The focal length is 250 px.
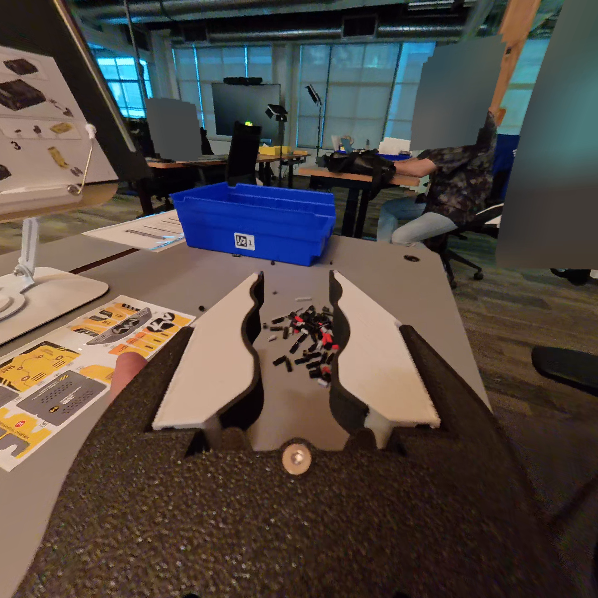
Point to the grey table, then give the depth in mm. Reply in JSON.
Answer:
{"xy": [388, 284], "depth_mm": 440}

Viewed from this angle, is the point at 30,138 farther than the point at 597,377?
No

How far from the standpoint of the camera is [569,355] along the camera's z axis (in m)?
0.355

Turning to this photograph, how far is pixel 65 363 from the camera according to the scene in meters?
0.250

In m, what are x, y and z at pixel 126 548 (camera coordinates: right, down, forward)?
(-0.028, 0.040, 0.040)

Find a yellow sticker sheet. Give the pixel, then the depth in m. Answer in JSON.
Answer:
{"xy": [81, 356], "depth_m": 0.259}

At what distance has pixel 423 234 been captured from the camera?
177.3cm

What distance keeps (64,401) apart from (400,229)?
1932mm

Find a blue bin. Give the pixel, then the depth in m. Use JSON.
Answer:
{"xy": [255, 223], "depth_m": 0.453}

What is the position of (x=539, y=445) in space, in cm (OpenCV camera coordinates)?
(91.2, 55.4, 95.1)

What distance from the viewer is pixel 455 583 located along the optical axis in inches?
1.48

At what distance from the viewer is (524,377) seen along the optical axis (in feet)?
4.049

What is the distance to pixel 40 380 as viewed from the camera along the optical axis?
0.763 feet

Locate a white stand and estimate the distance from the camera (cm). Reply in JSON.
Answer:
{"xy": [48, 291], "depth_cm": 34.9}

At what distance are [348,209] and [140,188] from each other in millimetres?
1808

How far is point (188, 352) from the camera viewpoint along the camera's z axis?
0.082 metres

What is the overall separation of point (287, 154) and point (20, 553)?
478.0 centimetres

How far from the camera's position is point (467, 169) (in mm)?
1613

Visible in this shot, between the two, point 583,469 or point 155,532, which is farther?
point 583,469

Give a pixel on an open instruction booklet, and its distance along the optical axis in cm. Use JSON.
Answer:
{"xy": [35, 129], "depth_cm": 26.2}

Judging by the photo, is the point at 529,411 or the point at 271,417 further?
the point at 529,411

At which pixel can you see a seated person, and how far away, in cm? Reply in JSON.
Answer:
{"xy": [453, 194], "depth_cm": 168.0}

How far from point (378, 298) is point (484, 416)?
1.128ft
